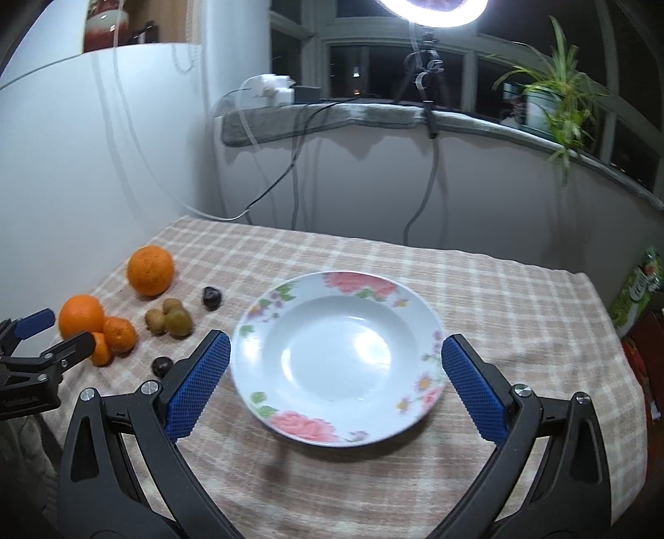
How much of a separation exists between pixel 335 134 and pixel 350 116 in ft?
0.175

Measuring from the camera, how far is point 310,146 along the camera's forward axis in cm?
47.2

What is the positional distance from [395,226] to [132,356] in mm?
505

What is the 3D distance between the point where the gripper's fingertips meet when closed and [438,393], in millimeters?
93

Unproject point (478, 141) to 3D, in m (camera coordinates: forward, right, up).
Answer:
(0.368, 0.258, 0.215)

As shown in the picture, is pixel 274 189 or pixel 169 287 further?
pixel 274 189

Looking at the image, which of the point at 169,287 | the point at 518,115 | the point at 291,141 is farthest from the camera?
the point at 518,115

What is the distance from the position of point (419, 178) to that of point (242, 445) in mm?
481

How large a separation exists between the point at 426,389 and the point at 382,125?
1.360 ft

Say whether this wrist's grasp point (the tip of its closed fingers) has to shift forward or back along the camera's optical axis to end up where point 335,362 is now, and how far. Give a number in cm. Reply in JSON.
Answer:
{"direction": "forward", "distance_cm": 7.9}

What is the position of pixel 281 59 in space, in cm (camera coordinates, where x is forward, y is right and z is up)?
(76.6, -20.9, 80.5)

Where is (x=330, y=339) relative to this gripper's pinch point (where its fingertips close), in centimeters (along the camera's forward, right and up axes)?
(10.0, -0.4, -3.6)

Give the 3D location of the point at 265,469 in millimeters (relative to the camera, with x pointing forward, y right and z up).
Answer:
(132, -49, -147)

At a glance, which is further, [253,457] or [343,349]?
[343,349]

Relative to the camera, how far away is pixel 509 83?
721 millimetres

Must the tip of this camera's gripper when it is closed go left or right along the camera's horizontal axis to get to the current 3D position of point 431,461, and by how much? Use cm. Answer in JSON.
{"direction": "right", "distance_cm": 6.9}

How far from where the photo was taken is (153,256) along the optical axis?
0.271 metres

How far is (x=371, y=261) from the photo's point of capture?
1.104 feet

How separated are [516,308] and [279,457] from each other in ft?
0.979

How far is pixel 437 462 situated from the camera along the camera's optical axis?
0.431ft

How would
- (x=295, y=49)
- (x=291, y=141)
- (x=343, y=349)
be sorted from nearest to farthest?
(x=343, y=349) < (x=291, y=141) < (x=295, y=49)

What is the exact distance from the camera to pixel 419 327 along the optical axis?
0.215 m

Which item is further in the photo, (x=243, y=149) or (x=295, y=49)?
(x=295, y=49)

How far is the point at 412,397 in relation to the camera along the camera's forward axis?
0.523ft

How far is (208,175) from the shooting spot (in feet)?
1.791

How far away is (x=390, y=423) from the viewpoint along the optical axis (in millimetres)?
141

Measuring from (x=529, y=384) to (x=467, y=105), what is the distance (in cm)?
117.4
